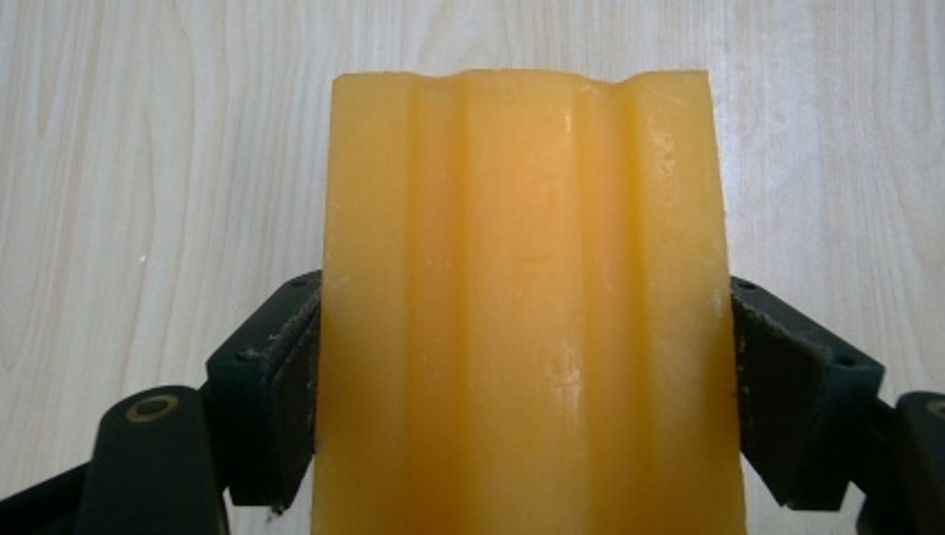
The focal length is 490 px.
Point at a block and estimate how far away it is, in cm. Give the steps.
Pixel: (524, 310)
Opposite edges: (322, 302), (729, 302)
Size in the image = 729 − 322 = 407 px
True size ≈ 6.6 cm
Depth = focal length × true size ÷ size in the image = 490 × 6.6 ÷ 407 = 7.9 cm
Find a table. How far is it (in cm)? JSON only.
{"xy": [143, 168], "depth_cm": 20.2}
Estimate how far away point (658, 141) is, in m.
0.080
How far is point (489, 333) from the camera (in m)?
0.076
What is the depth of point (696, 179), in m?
0.079
